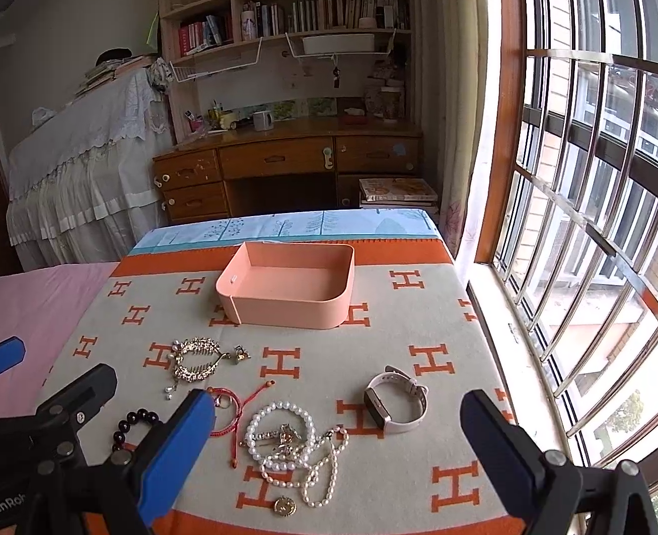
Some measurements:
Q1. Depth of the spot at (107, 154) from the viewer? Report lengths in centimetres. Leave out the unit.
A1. 116.3

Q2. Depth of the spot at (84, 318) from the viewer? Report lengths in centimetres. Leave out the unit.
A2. 43.5

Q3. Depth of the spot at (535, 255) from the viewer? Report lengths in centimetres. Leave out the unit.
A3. 74.5

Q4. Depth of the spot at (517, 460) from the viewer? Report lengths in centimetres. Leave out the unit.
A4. 5.9

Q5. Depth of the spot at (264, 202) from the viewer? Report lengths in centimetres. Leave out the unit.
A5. 163.1

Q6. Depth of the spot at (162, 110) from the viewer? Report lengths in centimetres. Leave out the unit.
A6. 130.2

